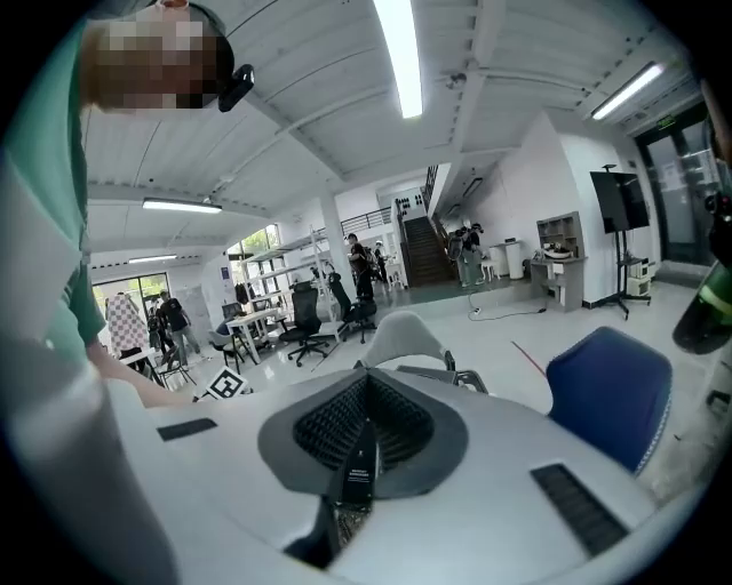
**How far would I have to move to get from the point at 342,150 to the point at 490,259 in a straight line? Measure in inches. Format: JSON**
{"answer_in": 149.2}

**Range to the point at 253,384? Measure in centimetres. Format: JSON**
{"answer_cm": 189.8}

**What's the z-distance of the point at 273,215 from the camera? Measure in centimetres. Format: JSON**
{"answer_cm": 347.6}

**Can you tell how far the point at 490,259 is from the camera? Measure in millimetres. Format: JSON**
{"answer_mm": 3562}

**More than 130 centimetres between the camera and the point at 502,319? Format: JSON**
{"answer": true}

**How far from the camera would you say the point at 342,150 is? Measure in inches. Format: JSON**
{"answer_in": 86.1}

